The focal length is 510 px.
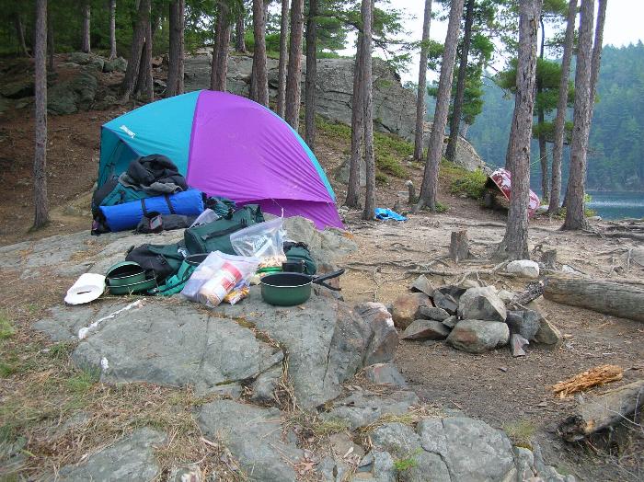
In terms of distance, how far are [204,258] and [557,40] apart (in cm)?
1873

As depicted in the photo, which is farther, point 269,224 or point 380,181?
point 380,181

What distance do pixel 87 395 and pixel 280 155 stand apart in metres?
6.32

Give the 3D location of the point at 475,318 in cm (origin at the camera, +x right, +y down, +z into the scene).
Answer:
(143, 72, 471)

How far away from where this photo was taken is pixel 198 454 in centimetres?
255

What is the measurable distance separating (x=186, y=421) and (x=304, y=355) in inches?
36.3

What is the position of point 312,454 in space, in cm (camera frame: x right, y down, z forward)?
(-5, 115, 272)

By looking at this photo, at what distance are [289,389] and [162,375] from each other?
0.78 meters

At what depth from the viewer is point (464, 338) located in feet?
14.9

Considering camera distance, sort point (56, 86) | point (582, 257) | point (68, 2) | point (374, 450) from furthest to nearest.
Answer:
1. point (56, 86)
2. point (68, 2)
3. point (582, 257)
4. point (374, 450)

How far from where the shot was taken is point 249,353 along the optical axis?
331 cm

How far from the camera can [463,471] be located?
277 cm

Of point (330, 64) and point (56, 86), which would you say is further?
point (330, 64)

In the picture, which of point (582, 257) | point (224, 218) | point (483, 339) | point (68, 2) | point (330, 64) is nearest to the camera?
point (483, 339)

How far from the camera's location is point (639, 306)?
16.0ft

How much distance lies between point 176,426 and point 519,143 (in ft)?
19.4

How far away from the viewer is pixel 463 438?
2.95 metres

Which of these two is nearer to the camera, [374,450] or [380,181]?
[374,450]

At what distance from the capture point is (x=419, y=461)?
9.09 ft

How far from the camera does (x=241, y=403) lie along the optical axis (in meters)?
3.00

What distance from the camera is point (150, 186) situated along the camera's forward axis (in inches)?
265

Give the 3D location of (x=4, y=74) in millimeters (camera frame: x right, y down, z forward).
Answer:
(-11427, -5970, 18219)

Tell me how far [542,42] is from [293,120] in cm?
1268
